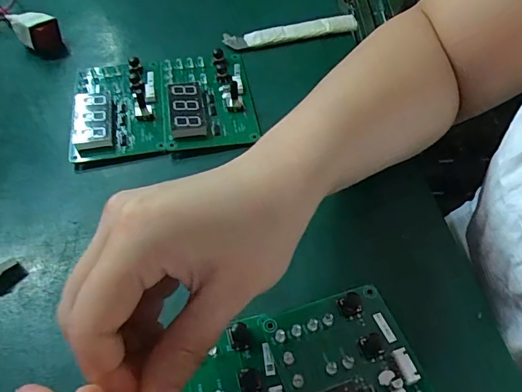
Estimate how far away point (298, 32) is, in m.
0.434
